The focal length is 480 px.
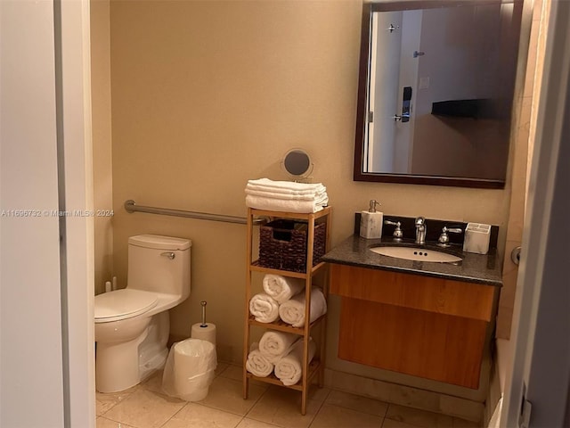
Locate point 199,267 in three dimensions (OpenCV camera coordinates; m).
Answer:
(-0.52, 0.33, 2.91)

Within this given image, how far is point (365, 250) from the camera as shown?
85.7 inches

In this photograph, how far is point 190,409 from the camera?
2395 mm

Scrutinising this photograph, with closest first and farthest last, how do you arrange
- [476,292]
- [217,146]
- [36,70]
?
[36,70]
[476,292]
[217,146]

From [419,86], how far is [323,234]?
2.82 feet

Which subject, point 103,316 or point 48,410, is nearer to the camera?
point 48,410

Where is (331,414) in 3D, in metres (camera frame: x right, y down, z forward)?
(0.23, 0.99, 2.39)

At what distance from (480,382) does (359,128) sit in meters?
1.38

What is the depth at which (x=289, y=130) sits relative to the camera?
2.58m

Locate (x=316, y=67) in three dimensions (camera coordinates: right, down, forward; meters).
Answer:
(0.16, -0.75, 2.48)

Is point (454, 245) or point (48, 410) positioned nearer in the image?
point (48, 410)

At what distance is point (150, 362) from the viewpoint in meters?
2.78

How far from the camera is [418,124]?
7.57ft

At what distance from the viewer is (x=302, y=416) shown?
2361mm

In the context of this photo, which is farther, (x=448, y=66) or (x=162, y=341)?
(x=162, y=341)

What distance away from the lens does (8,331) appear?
0.63m

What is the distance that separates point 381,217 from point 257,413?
1.14 m

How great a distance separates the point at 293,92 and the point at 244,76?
0.31m

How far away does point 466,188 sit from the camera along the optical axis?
2262 mm

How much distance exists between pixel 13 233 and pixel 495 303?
7.07ft

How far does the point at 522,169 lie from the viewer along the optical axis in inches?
82.2

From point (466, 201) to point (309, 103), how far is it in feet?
3.02

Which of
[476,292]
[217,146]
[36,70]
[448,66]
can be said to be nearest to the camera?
[36,70]
